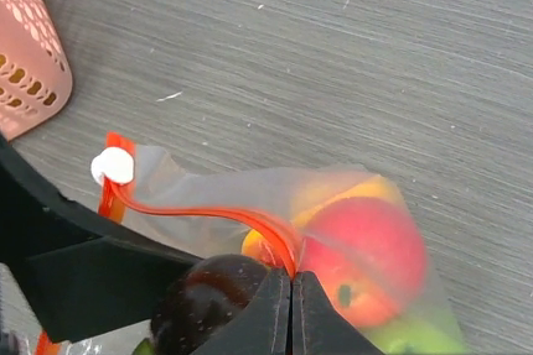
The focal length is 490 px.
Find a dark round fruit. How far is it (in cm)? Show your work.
Location: (218, 287)
Endpoints: (153, 342), (253, 259)
Span in pixels = √((253 − 153)² + (342 − 259)²) = 130 px
Actual span ≈ 4.7 cm
Depth = focal length × actual span ÷ span in pixels = 490 × 4.7 ÷ 130 = 17.7 cm
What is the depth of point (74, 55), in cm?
47.6
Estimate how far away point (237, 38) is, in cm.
45.7
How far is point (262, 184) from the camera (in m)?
0.41
